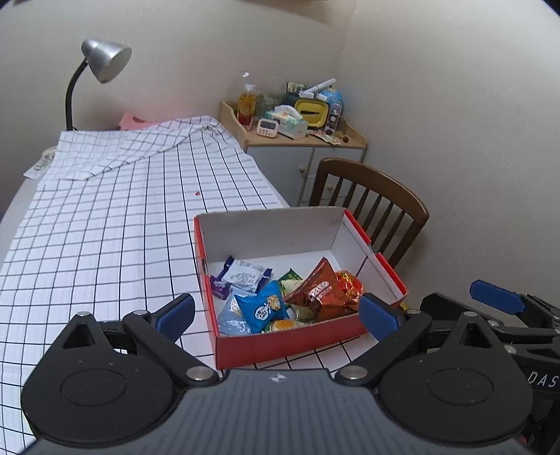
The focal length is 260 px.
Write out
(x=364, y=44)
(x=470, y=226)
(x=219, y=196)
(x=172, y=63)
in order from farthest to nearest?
(x=364, y=44) → (x=172, y=63) → (x=470, y=226) → (x=219, y=196)

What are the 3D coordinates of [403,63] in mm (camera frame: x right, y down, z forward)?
(534, -719, 844)

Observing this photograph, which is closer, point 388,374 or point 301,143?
point 388,374

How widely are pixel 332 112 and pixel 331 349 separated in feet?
3.53

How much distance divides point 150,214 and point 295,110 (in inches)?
28.24

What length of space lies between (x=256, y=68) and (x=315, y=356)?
1146 millimetres

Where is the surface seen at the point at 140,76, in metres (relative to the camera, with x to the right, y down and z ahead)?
(-0.554, -0.634, 0.813)

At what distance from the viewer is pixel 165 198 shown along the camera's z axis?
601 mm

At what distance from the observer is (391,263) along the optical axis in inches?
37.80

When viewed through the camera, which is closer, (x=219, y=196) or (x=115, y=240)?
(x=115, y=240)

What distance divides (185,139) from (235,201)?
0.39 meters

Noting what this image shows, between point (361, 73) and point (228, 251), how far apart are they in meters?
1.12

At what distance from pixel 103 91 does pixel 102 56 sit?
0.33 metres

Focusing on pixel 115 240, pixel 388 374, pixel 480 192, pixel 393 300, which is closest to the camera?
pixel 388 374

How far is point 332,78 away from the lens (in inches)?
44.86

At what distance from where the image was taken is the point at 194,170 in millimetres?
728

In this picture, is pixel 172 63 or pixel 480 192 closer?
pixel 480 192

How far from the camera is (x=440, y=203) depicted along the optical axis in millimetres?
869

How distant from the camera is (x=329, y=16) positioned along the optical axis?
94.3 centimetres

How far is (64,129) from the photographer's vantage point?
2.502ft

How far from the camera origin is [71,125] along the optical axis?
26.21 inches

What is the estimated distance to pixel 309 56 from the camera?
106.5 centimetres

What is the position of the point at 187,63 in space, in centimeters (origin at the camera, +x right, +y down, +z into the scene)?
(-37.4, -70.1, 87.3)
